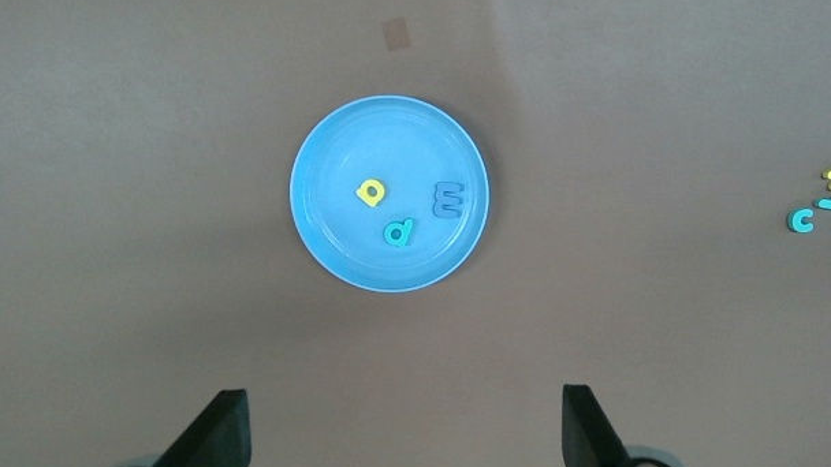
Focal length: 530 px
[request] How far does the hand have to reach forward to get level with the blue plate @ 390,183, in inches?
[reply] 15.1 in
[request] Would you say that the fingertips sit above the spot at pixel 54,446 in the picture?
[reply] Yes
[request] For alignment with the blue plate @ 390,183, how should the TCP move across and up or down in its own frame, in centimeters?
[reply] Left: 4.3 cm / up: 4.2 cm
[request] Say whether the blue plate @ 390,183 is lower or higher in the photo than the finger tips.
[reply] Higher
